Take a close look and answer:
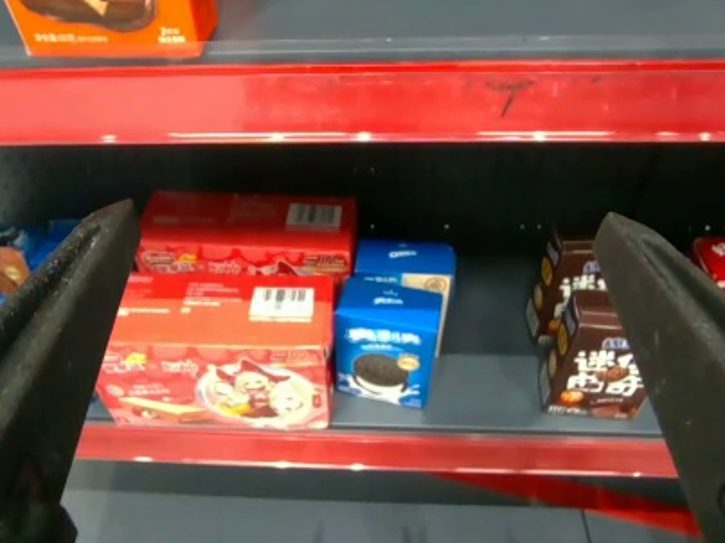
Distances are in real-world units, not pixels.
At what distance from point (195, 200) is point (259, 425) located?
0.288m

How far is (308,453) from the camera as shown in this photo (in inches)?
27.83

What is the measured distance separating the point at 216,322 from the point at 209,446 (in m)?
0.180

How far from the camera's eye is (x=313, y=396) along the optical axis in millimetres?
674

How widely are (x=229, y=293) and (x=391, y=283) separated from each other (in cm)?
18.6

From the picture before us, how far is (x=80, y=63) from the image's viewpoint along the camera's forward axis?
30.9cm

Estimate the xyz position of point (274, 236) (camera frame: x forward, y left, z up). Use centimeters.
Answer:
(66.4, 9.9, 4.0)

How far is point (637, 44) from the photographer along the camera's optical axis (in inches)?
12.46

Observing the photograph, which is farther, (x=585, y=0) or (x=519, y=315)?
(x=519, y=315)

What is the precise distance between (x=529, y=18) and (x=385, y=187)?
0.439 metres

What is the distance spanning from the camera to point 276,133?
1.079 feet

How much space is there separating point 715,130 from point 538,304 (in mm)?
387

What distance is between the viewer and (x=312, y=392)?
67.2 centimetres

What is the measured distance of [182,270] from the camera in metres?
0.693

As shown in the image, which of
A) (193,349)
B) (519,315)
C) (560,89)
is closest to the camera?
(560,89)

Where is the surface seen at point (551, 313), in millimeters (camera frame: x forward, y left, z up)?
(669, -211, -46)

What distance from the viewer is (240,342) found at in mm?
628

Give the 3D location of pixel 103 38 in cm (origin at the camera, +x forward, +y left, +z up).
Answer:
(30.3, 13.8, 12.5)

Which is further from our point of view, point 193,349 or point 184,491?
point 184,491

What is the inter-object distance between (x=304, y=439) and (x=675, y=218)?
563 millimetres

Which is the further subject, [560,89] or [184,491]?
[184,491]

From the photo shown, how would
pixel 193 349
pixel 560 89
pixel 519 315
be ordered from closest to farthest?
pixel 560 89, pixel 193 349, pixel 519 315

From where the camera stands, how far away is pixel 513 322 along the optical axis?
0.785 meters
